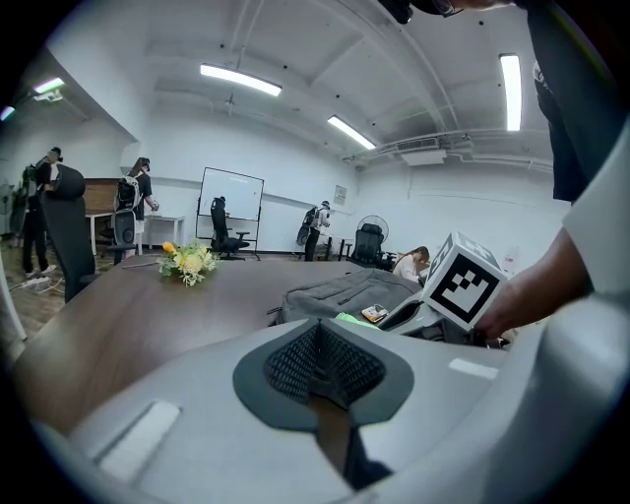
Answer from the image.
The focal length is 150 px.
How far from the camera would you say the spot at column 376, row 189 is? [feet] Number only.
12.7
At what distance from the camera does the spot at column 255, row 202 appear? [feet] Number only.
9.1
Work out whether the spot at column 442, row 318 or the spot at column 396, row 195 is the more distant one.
spot at column 396, row 195
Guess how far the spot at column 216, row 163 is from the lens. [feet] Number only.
7.8
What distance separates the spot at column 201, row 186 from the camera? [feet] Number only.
7.0
